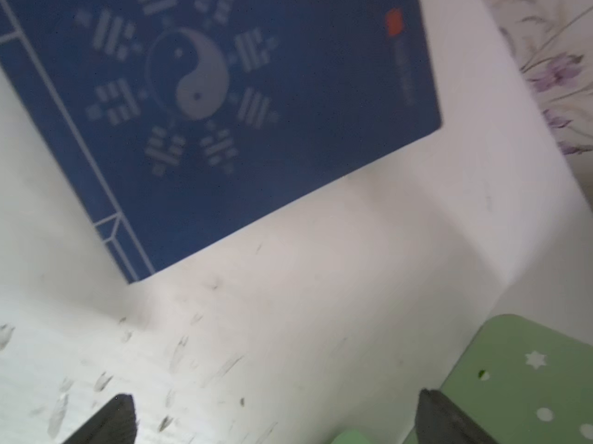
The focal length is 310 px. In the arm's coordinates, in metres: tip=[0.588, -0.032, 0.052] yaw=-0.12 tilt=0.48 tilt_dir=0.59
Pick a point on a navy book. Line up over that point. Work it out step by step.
Navy book: pixel (212, 85)
Where the gripper would land: (244, 344)
Gap right in the picture ≈ -0.012 m
Gap up in the picture ≈ 0.093 m
Picture right, in the arm's axes = (cos(yaw), sin(yaw)) = (cos(-0.12), sin(-0.12)) = (0.993, -0.120)
Picture up, in the arm's axes = (-sin(yaw), cos(yaw)) = (0.120, 0.993)
Move = gap right × picture right + gap up × picture up = -0.012 × (0.993, -0.120) + 0.093 × (0.120, 0.993) = (-0.001, 0.094) m
New position = tip + move = (0.588, -0.032) + (-0.001, 0.094) = (0.587, 0.062) m
Distance to move = √((-0.001)² + 0.094²) = 0.094 m
Lined up before the move (within 0.02 m)? 0.094 ≥ 0.02, so no
